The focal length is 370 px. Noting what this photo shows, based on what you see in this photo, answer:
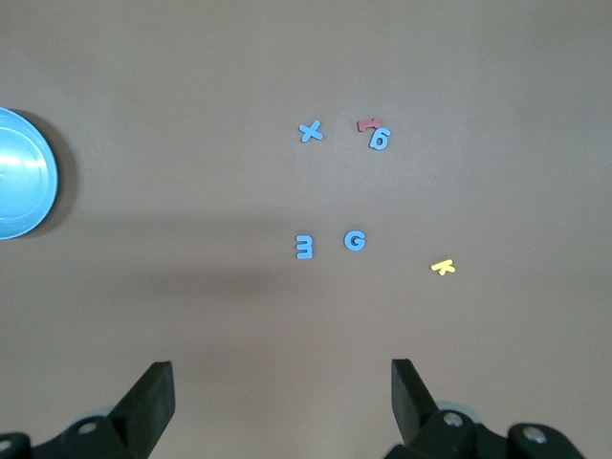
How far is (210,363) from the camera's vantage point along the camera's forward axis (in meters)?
0.62

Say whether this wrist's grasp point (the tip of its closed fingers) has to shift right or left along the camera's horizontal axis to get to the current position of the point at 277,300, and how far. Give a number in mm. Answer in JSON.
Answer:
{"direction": "left", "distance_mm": 39}

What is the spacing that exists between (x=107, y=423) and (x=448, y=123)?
0.58 metres

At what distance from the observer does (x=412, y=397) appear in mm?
119

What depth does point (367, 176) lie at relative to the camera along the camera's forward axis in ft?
1.90

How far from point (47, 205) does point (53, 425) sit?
1.278 ft

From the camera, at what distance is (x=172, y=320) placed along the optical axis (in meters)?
0.61

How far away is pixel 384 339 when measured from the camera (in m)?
0.61

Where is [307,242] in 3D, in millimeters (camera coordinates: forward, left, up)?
(588, 2, -18)

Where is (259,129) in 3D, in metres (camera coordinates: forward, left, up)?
(0.569, 0.075, 0.156)

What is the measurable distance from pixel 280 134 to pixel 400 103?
0.19 metres

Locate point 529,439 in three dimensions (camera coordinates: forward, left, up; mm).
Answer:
(94, -56, -53)

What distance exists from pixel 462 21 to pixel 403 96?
13.6 centimetres

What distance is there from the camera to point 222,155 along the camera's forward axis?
22.64 inches

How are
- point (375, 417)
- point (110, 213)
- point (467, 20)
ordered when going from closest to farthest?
point (467, 20)
point (110, 213)
point (375, 417)

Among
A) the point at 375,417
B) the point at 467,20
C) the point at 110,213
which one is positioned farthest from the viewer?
the point at 375,417

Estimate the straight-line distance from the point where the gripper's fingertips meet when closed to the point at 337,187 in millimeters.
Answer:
440

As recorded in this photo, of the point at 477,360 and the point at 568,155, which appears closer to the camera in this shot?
the point at 568,155

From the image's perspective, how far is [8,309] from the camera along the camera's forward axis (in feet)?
2.01

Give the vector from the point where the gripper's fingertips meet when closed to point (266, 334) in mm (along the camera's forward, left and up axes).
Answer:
(452, 59, -112)

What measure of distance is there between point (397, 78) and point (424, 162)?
0.13 m

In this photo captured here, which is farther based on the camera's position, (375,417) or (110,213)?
(375,417)

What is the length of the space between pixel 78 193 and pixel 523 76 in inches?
27.99

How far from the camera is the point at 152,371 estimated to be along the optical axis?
13.7 cm

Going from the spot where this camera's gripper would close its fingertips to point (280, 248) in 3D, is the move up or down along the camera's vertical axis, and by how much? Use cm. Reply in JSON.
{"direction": "up", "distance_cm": 3.2}

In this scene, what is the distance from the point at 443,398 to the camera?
62.7 centimetres

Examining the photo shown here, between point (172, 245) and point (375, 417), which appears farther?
point (375, 417)
